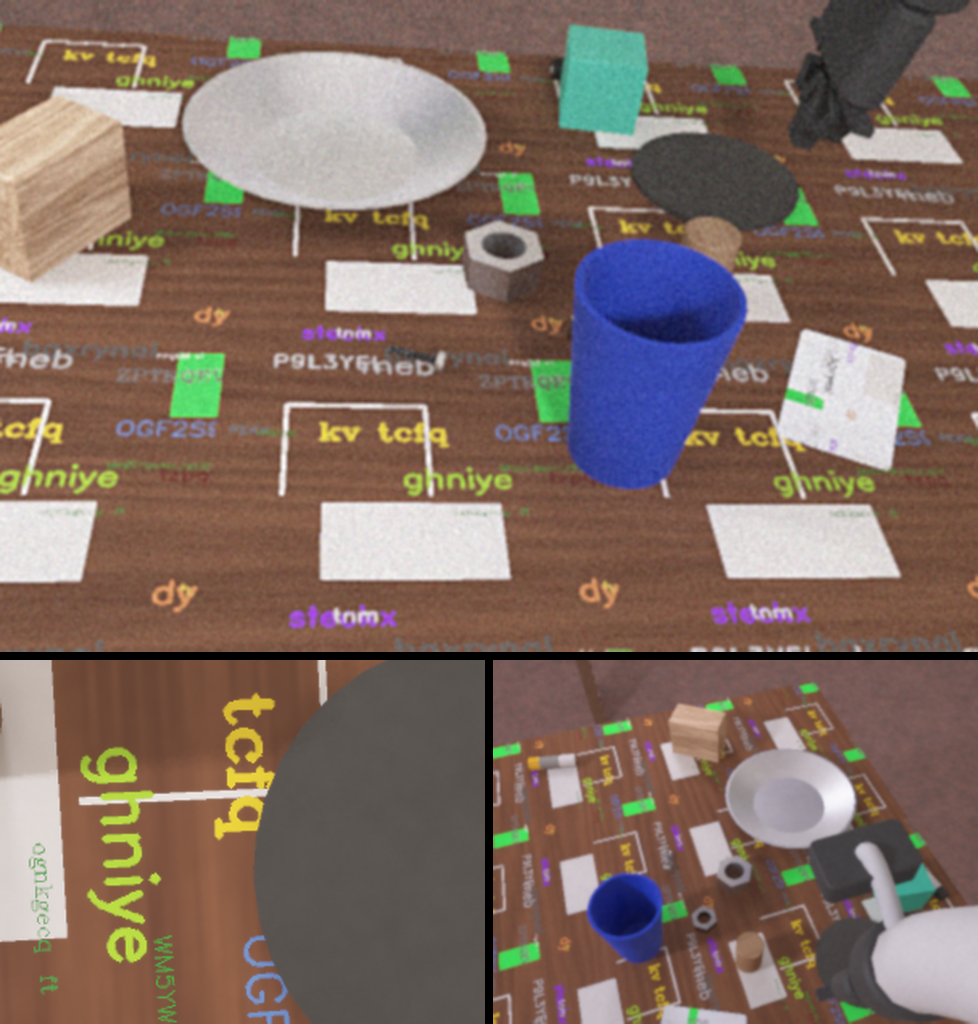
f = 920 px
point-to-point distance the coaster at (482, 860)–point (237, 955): 6 centimetres
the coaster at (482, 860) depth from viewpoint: 20 centimetres
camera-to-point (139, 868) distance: 21 centimetres
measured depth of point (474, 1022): 20 centimetres
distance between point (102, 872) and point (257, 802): 4 centimetres
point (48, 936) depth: 21 centimetres
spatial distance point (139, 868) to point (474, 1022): 8 centimetres
